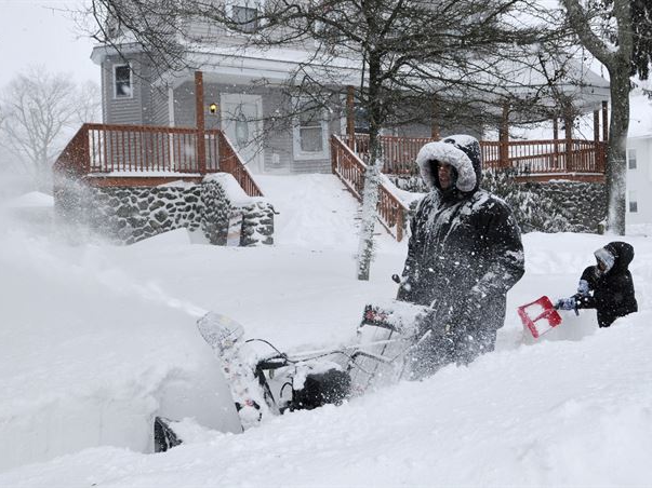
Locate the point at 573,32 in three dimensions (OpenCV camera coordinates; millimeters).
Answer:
(2423, -2068, 5750)

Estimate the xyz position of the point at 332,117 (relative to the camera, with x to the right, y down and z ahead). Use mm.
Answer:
(87, -1714, 7911)

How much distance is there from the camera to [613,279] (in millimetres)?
5219

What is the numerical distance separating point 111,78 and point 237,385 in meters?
18.7

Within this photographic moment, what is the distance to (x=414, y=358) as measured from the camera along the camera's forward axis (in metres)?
3.56

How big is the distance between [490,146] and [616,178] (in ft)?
11.5

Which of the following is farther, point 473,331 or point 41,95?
point 41,95

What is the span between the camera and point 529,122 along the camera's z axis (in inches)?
259

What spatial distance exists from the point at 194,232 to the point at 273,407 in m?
10.1

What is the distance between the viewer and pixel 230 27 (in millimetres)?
6277

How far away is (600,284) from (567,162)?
1317 cm

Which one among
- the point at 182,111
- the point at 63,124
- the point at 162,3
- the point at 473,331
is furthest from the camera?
the point at 63,124

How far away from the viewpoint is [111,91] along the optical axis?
1976cm

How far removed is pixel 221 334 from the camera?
3684mm

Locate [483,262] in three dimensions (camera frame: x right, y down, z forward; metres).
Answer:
(0.98, 0.12, 3.65)

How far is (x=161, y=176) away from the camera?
41.8 ft

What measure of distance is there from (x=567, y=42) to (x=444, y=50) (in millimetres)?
1231

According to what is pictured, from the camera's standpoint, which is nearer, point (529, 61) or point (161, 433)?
point (161, 433)

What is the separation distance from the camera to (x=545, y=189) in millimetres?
17296

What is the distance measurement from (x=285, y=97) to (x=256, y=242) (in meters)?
3.54

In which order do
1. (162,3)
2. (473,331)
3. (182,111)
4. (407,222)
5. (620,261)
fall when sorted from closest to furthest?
(473,331) < (620,261) < (162,3) < (407,222) < (182,111)

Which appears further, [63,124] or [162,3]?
[63,124]

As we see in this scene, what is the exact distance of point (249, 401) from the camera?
340cm
